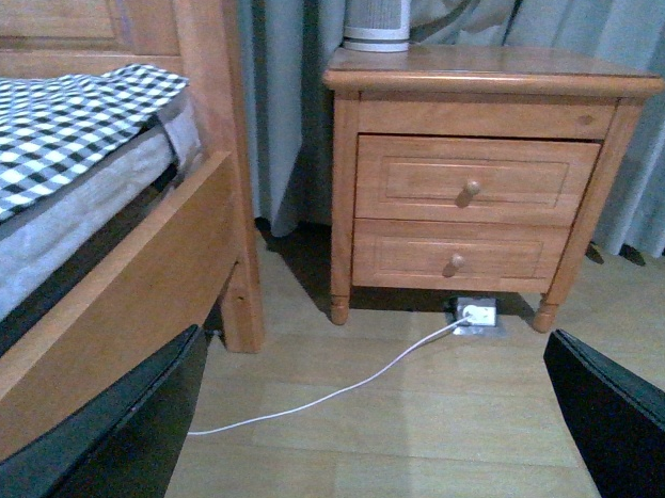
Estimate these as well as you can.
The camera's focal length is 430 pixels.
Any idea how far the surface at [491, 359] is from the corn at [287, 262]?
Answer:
The camera can't see the corn from here.
Please report the distance between the lens and the floor at [421, 420].
Answer:
67.5 cm
Who's closer to the camera, the bed at [91, 260] or the surface at [587, 326]?
Answer:
the bed at [91, 260]
What's the distance from my viewpoint to the surface at [363, 319]?
Answer:
88.5 cm
How far apart, point to point, are the surface at [315, 119] and the surface at [478, 311]?
Answer:
56.6 cm
